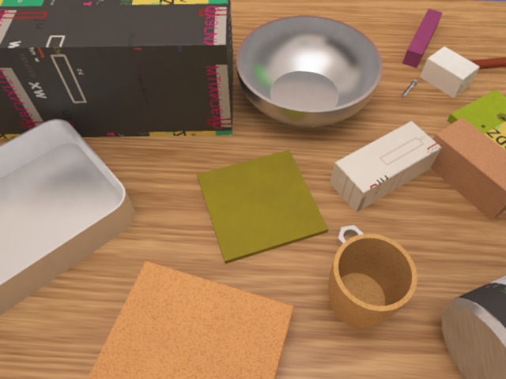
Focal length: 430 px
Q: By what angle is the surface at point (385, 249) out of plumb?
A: around 1 deg
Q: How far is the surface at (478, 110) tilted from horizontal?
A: around 0 deg
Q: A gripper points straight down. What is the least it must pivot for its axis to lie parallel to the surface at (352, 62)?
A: around 40 deg
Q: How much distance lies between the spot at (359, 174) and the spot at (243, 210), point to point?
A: around 10.4 centimetres
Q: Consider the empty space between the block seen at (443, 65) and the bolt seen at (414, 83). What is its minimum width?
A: around 1.2 centimetres
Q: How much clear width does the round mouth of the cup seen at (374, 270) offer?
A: around 4.9 centimetres
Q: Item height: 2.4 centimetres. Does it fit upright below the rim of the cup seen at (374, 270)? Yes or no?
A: yes
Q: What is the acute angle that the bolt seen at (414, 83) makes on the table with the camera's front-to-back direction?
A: around 40 deg
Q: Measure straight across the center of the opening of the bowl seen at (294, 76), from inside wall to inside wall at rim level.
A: around 13.5 centimetres
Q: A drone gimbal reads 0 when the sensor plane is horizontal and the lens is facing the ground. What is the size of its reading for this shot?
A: around 34 deg
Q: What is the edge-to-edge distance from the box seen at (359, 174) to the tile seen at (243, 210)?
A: around 2.3 centimetres
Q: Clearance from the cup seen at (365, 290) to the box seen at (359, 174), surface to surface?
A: around 5.3 centimetres
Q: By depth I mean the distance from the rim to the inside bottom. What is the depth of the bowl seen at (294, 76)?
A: around 4.5 centimetres
